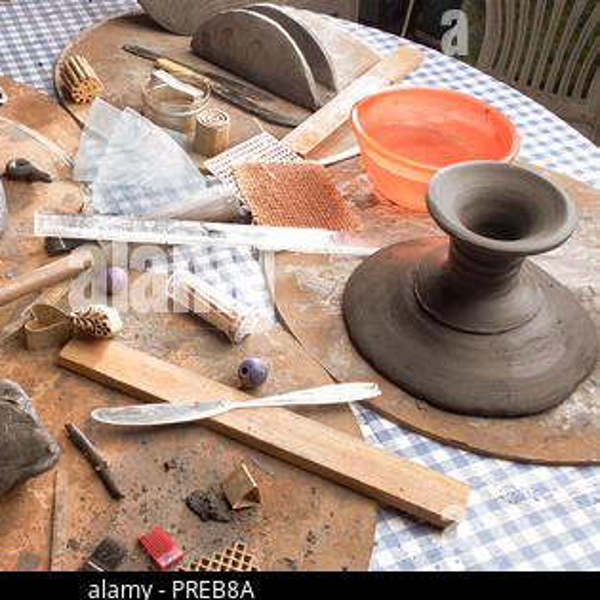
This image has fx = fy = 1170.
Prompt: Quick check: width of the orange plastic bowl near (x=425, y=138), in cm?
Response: 14.5 centimetres

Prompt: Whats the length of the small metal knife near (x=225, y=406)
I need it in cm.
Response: 21.7 centimetres

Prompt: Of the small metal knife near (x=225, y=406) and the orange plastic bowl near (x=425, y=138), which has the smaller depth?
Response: the small metal knife

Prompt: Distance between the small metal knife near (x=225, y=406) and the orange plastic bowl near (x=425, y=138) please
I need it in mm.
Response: 375 millimetres

